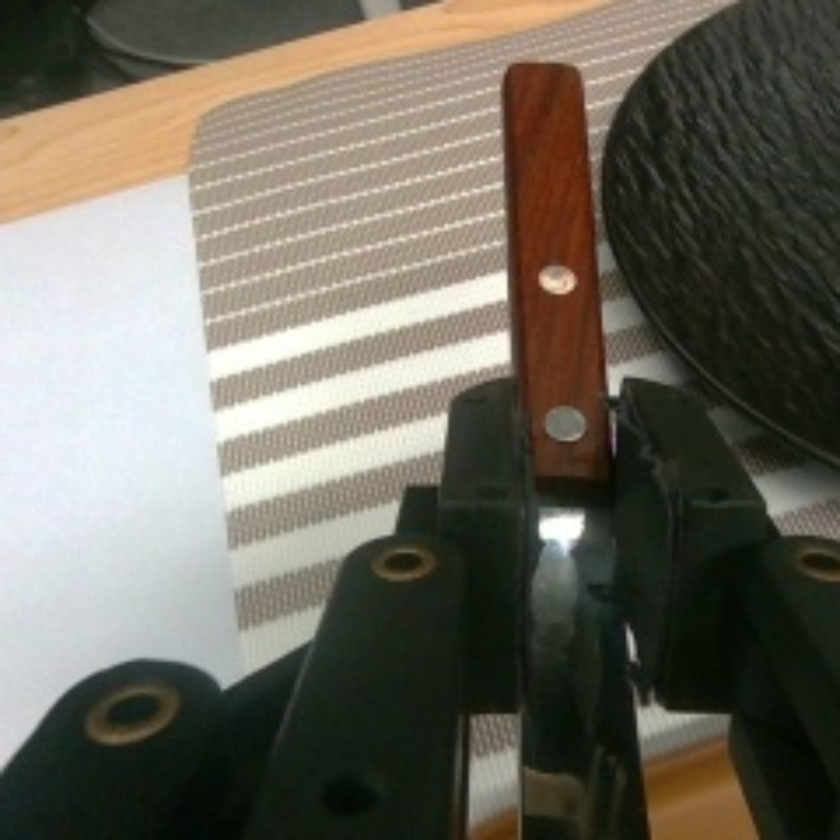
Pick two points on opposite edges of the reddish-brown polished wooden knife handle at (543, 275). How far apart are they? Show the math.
True size: about 1.2 cm
Edges: (513, 278), (597, 272)
Apparent size = sqrt((597 - 513)^2 + (278 - 272)^2) = 84 px
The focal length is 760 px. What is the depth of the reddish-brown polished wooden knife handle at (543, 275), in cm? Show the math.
Depth = focal length * true size / apparent size = 760 * 1.2 / 84 = 10.9 cm
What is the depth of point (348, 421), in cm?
21.8
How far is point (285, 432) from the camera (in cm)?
21.8
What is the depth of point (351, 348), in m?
0.231
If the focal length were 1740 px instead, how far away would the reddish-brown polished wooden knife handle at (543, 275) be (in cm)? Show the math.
Depth = focal length * true size / apparent size = 1740 * 1.2 / 84 = 24.9 cm
